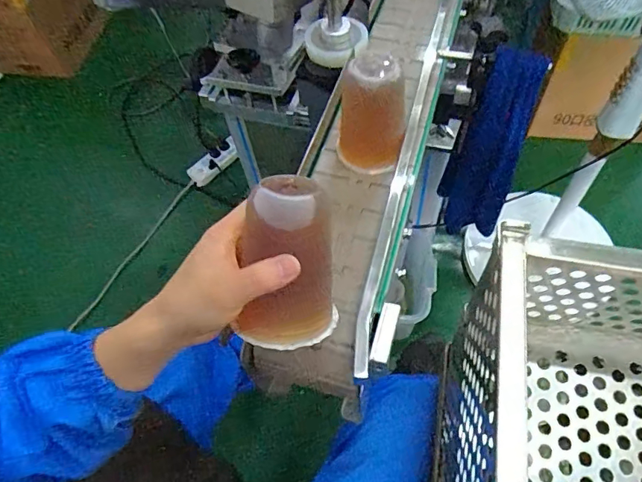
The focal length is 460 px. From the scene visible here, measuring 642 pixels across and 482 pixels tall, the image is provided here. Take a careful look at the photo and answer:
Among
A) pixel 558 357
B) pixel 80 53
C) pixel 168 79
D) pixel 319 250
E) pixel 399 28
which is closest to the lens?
pixel 319 250

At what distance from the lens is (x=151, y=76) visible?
1.95m

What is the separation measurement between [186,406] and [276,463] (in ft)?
0.52

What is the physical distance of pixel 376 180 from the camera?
1.782 feet

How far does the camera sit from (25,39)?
2053 millimetres

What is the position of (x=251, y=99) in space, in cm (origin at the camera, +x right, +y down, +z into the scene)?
(-14.3, -29.5, 97.4)

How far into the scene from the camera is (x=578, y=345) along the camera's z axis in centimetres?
46.4

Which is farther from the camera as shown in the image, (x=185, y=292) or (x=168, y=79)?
(x=168, y=79)

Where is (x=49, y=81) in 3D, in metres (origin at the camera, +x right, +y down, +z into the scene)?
(-1.285, -0.758, 2.291)

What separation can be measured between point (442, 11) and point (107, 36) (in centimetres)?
176.3

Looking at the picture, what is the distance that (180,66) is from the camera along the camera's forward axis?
5.803 ft

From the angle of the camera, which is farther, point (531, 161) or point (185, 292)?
point (531, 161)

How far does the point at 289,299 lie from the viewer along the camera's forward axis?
362 millimetres

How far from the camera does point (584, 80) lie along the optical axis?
4.423ft

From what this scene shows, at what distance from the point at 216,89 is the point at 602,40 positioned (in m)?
1.06

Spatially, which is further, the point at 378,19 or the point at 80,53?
the point at 80,53

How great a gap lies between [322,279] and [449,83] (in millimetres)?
436

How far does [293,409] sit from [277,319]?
391mm

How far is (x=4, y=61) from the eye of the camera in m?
2.11

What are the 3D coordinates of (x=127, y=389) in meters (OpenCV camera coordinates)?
(-0.155, 0.119, 0.382)

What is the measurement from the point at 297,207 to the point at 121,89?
212.2 centimetres

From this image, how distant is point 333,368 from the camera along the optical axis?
1.520 feet

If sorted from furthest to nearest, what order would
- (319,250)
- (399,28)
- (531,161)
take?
1. (531,161)
2. (399,28)
3. (319,250)
